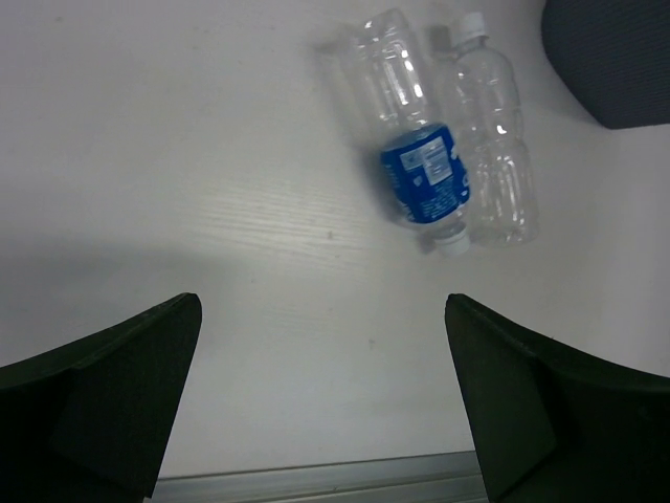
Query: what is distance of the spot at pixel (318, 483) to the camera
Result: About 14.6 inches from the camera.
Query: How far off is the spot at pixel (584, 146) from whoever took this picture?
Result: The depth is 18.9 inches.
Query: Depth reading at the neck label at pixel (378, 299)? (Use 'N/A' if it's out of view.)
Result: N/A
